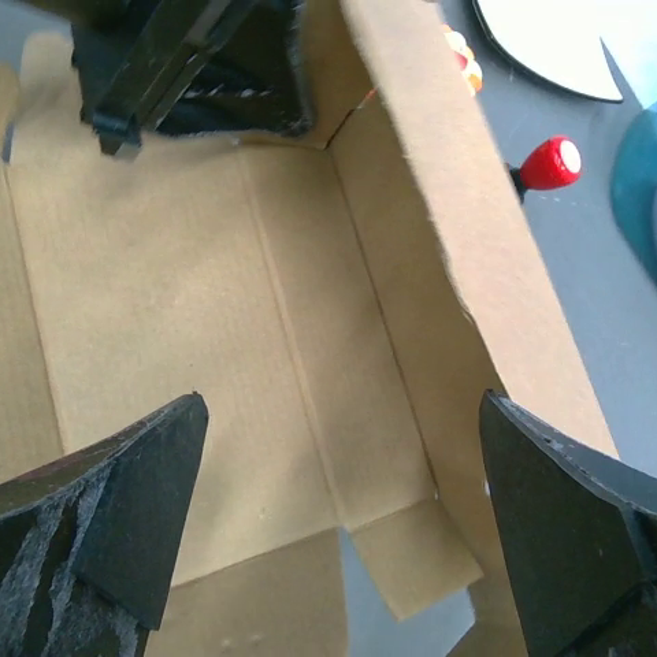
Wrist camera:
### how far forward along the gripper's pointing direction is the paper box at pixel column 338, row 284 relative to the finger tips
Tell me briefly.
10.2 cm forward.

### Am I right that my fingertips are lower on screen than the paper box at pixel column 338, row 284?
Yes.

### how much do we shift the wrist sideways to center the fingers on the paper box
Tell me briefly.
Looks like 0.4 cm to the left.

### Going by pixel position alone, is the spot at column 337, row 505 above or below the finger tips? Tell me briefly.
In the shot, the spot at column 337, row 505 is below the finger tips.

